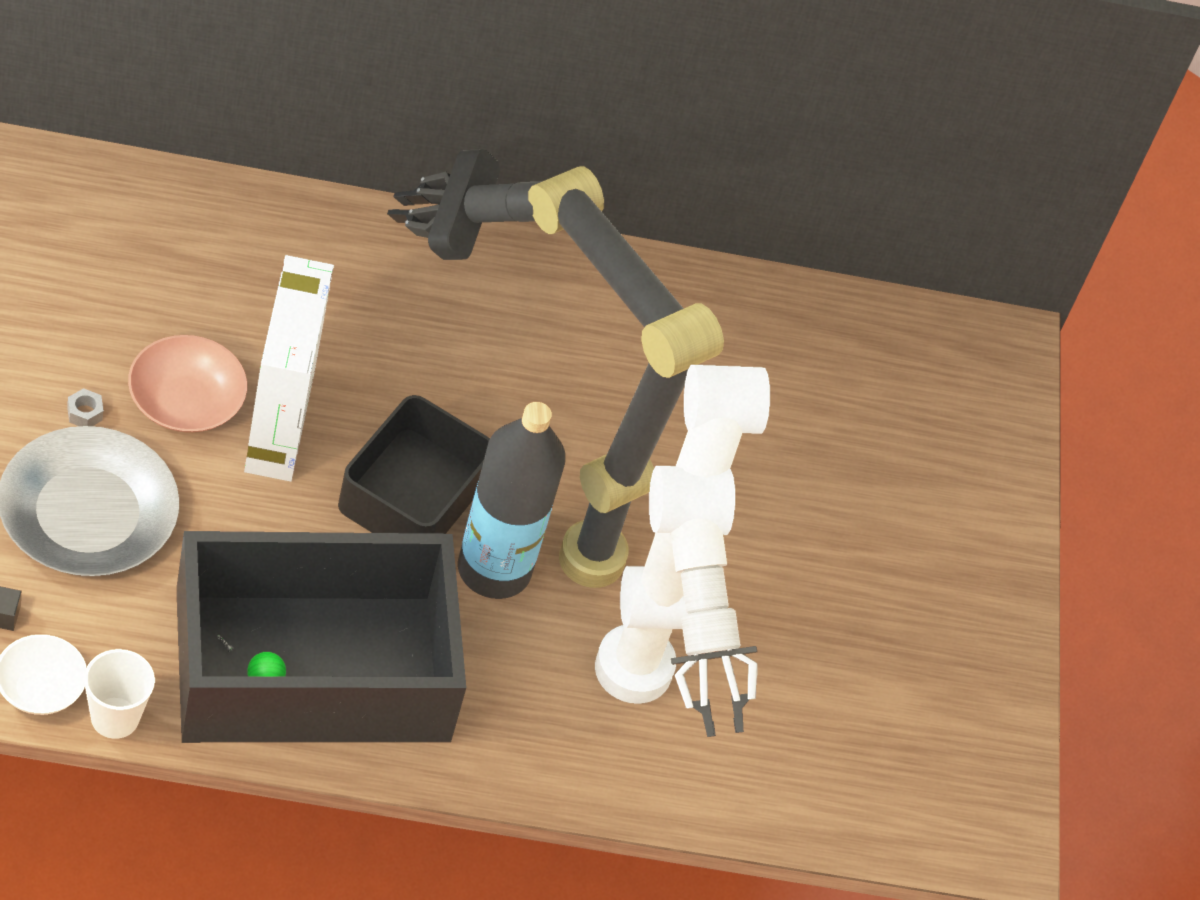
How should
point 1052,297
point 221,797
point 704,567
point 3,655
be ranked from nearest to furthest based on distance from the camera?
point 704,567 < point 3,655 < point 1052,297 < point 221,797

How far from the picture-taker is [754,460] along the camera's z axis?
13.029 ft

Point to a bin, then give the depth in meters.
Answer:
[414,471], 3.870 meters

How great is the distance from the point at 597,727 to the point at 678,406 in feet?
1.547

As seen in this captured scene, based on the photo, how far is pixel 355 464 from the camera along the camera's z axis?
149.38 inches

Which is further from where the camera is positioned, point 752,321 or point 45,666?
point 752,321

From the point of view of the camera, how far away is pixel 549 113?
396.3 centimetres

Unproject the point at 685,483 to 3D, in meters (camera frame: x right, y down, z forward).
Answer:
(0.086, 0.034, 3.306)

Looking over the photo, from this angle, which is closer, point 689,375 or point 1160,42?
point 689,375

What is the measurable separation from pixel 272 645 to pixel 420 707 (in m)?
0.208

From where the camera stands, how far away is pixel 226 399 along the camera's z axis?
3873mm

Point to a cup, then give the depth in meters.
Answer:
(118, 691), 3.618 meters

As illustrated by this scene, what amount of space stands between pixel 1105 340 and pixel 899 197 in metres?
1.230

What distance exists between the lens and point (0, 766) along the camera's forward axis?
4411mm

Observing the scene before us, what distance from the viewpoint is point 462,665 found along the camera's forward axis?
3592mm

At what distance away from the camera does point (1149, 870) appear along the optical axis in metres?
4.637

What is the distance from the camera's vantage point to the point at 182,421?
385.1cm

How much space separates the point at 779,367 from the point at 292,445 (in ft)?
2.129

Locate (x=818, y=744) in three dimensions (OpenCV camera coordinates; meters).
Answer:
(0.250, 0.337, 3.758)
